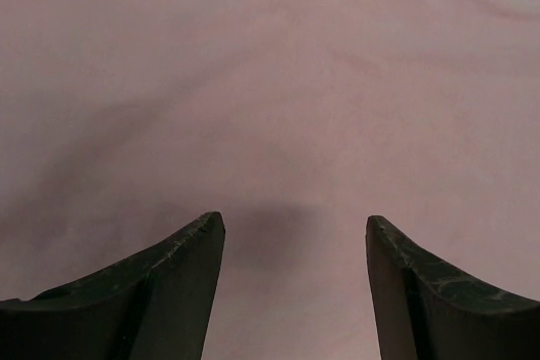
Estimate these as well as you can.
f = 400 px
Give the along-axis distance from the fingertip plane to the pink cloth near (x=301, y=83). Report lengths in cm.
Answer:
6.9 cm
